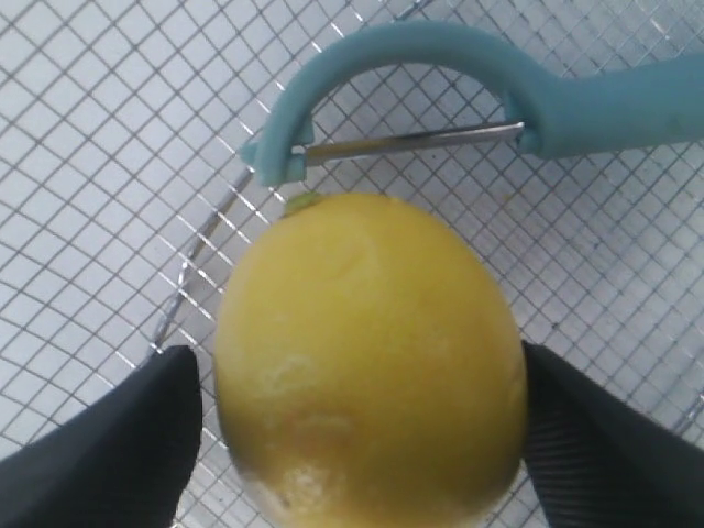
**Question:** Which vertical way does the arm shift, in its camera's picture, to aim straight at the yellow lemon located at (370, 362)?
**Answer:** Move the hand up.

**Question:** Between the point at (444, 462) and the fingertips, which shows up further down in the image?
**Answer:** The point at (444, 462) is further down in the image.

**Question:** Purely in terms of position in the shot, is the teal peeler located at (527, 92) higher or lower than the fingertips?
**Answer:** In the shot, the teal peeler located at (527, 92) appears higher than the fingertips.

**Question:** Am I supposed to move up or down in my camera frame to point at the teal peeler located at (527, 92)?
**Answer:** Up, in the camera frame.

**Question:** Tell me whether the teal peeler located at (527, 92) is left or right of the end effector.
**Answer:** Right, that's it.

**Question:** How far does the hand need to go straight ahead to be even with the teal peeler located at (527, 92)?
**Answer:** Approximately 2.3 cm.

